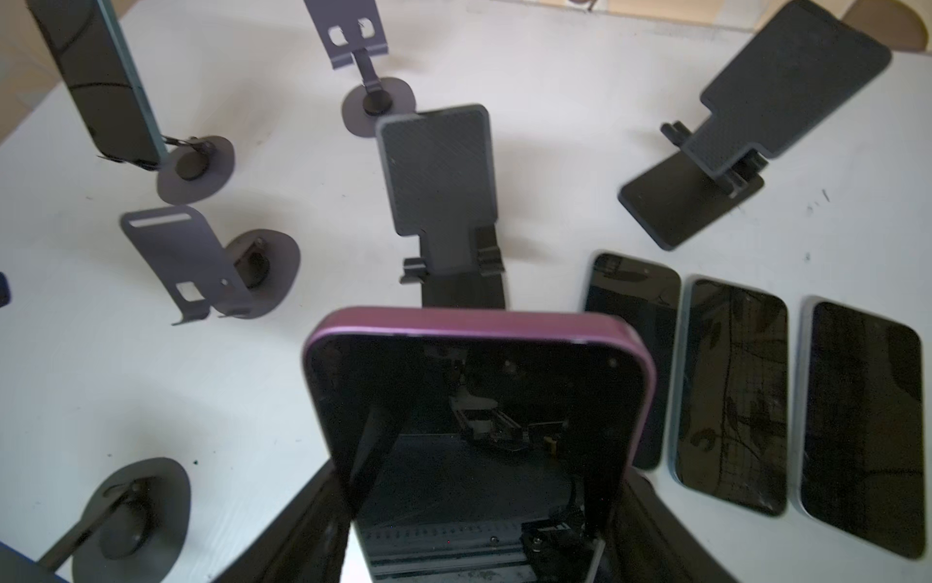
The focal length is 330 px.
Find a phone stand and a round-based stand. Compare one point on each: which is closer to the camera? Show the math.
Phone stand: at (807, 61), depth: about 20.3 cm
Round-based stand: at (390, 102), depth: about 36.2 cm
Compare the depths: 20.3 < 36.2
Closer to the camera: phone stand
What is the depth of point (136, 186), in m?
0.351
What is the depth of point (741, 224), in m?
0.291
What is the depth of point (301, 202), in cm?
32.9
